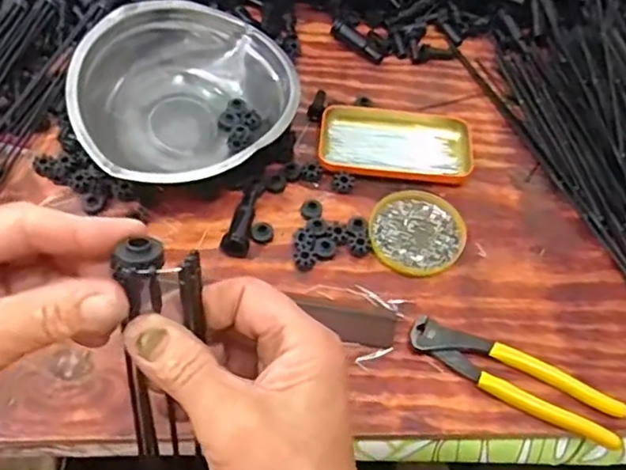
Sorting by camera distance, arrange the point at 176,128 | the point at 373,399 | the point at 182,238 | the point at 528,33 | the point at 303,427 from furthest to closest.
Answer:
the point at 528,33 → the point at 176,128 → the point at 182,238 → the point at 373,399 → the point at 303,427

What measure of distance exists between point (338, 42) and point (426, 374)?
0.404 meters

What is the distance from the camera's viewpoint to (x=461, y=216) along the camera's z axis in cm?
56.7

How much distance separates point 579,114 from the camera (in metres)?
0.625

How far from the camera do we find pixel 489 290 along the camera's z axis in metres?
0.533

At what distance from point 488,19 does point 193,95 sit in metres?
0.357

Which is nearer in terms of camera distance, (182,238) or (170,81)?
(182,238)

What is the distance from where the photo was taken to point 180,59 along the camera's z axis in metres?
0.612

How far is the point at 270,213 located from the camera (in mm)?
568

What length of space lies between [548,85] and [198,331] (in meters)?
0.533

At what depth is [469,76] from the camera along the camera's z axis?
687mm

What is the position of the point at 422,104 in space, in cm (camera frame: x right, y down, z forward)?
(11.7, -14.0, 66.7)

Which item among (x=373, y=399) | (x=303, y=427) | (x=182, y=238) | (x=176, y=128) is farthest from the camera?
(x=176, y=128)

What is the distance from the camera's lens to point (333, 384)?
0.251 m

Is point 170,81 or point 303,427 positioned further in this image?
point 170,81

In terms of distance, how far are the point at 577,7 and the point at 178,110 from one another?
1.547 feet

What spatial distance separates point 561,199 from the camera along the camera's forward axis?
59.0cm

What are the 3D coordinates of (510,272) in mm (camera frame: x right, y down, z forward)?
(172, 33, 545)

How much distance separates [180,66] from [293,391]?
46.2 centimetres

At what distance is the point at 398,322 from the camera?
50.4 cm

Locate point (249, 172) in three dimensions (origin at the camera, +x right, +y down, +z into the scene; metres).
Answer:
(-0.060, -0.059, 0.589)

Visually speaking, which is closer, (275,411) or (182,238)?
(275,411)

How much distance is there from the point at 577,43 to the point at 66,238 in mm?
595
